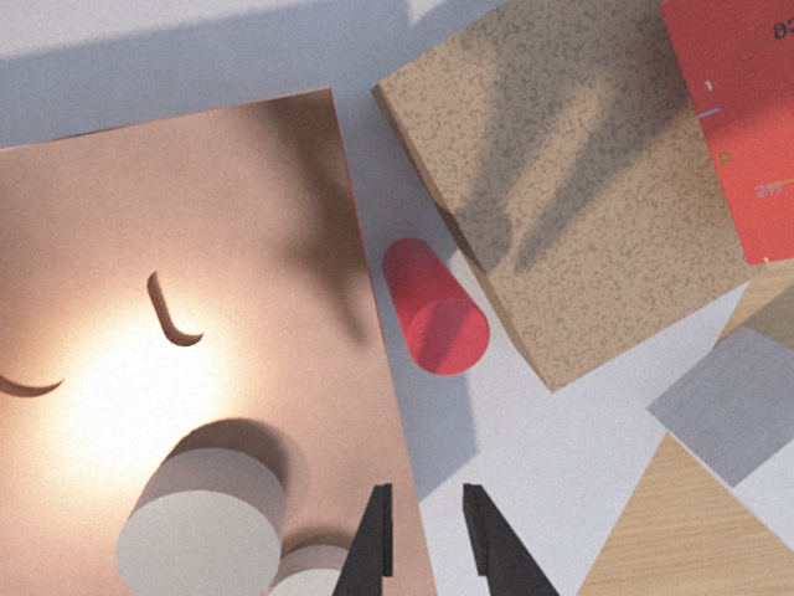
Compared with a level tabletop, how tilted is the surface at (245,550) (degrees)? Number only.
0
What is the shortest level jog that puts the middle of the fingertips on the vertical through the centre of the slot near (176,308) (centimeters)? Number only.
8
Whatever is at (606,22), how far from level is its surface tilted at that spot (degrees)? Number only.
0
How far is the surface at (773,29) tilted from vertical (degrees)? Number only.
48
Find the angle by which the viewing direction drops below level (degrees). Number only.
70
